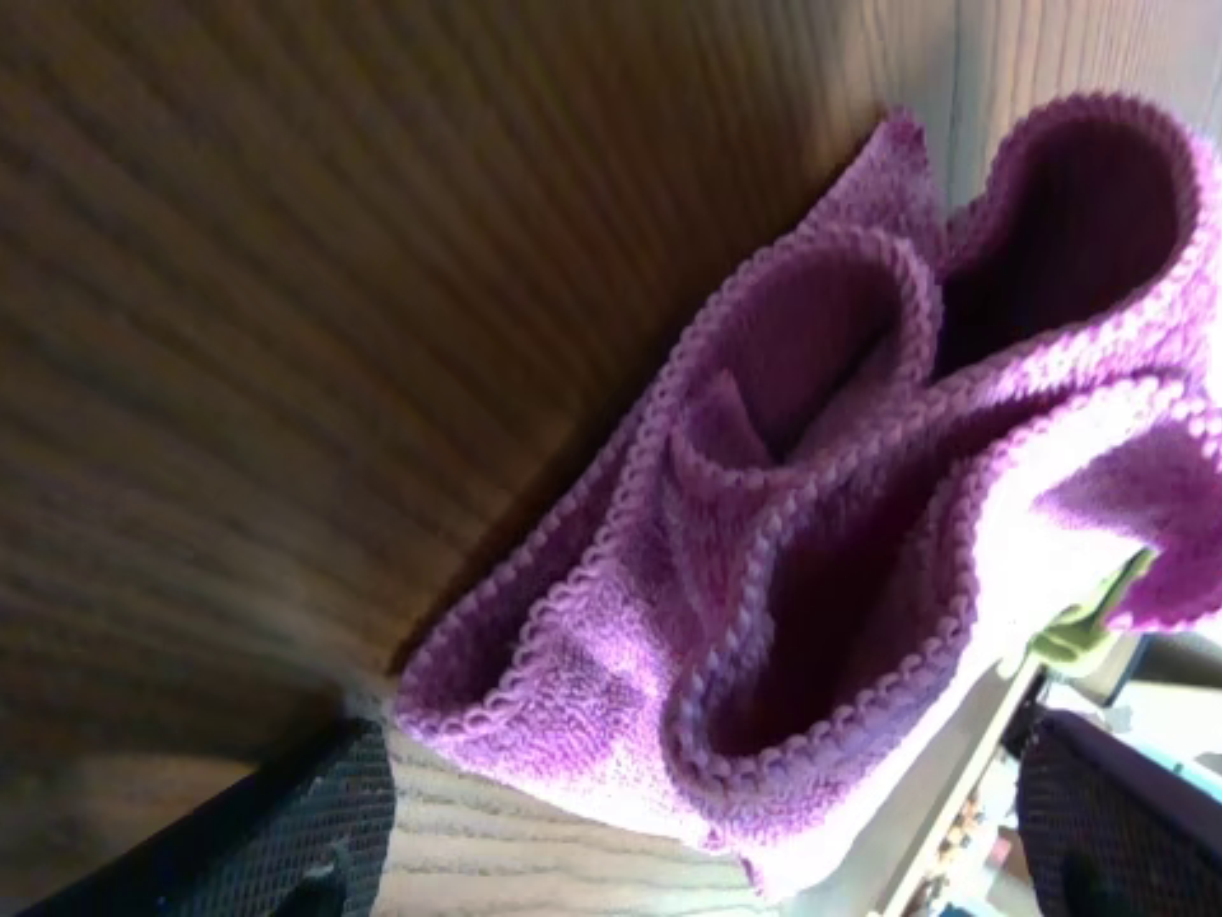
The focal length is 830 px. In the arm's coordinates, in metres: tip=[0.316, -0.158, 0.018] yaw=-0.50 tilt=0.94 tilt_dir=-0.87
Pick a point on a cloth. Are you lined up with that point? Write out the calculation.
Cloth: pixel (922, 431)
Where the gripper would land if lowered straight down: (597, 689)
Gap right in the image ≈ 0.031 m
Gap up in the image ≈ 0.033 m
Image right, in the arm's axes = (cos(yaw), sin(yaw)) = (cos(-0.50), sin(-0.50)) = (0.878, -0.479)
Image up, in the arm's axes = (-sin(yaw), cos(yaw)) = (0.479, 0.878)
Move = gap right · image right + gap up · image up = 0.031 · (0.878, -0.479) + 0.033 · (0.479, 0.878) = (0.043, 0.014) m
New position = tip + move = (0.316, -0.158) + (0.043, 0.014) = (0.359, -0.144) m
Distance to move = √(0.043² + 0.014²) = 0.045 m
Lined up (within 0.02 m)? 0.045 ≥ 0.02, so no
